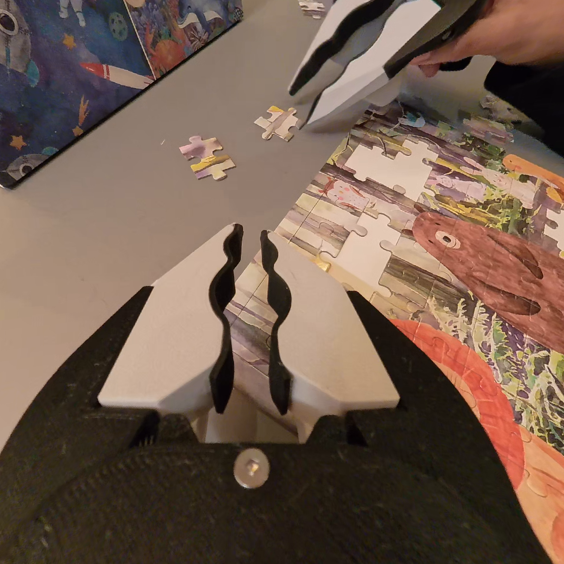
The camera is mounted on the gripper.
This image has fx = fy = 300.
Camera-to-point at (417,232) range?
a: 22.6 cm
b: 14.6 cm

a: 22.6 cm

Tell which is farther away: the point at (164,398) or the point at (94,134).
a: the point at (94,134)
b: the point at (164,398)

a: the point at (94,134)

From where the camera sits, does the point at (202,32) lie nearer than the point at (58,341)?
a: No
b: Yes

a: No

